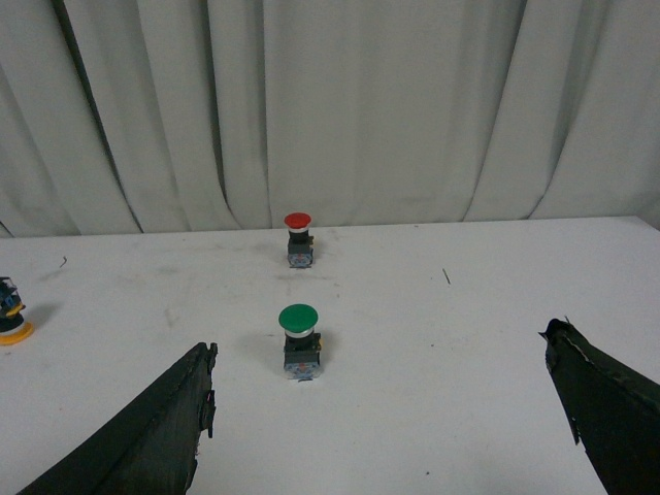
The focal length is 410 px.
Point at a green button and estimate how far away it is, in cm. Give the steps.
Position in the image: (299, 319)
Edge pixels: (279, 318), (318, 318)
Apparent size = 318 - 279 = 39 px
True size ≈ 3.7 cm
Depth = focal length × true size / apparent size = 410 × 3.7 / 39 = 38.9 cm
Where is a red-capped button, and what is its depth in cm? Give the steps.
Position in the image: (296, 221)
Edge pixels: (285, 220), (310, 220)
Apparent size = 310 - 285 = 25 px
True size ≈ 3.7 cm
Depth = focal length × true size / apparent size = 410 × 3.7 / 25 = 60.7 cm
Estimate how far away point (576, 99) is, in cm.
59.5
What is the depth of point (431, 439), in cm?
36.7
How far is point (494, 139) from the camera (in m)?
0.624
